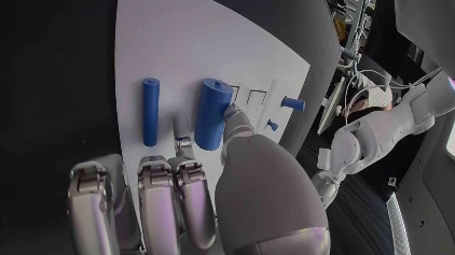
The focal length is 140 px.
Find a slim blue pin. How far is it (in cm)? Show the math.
Location: (151, 111)
Edge pixels: (150, 78), (150, 146)
Apparent span = 146 − 78 = 68 px
Actual span ≈ 5.4 cm
Distance from the camera = focal length × actual span / apparent span = 140 × 5.4 / 68 = 11.1 cm
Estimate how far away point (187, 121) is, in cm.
15.5
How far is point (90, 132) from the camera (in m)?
0.10
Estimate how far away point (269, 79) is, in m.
0.22
